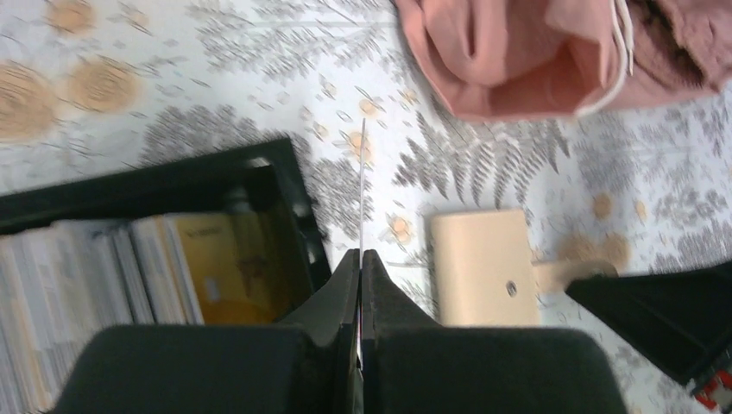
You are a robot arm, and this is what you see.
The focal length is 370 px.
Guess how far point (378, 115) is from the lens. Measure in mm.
Close to 242 millimeters.
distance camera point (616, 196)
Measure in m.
0.31 meters.
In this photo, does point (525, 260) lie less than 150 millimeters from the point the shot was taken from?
nope
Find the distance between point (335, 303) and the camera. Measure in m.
0.09 meters.
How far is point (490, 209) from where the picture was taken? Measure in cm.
The camera is 26 centimeters from point (490, 209).
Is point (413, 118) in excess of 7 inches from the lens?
yep
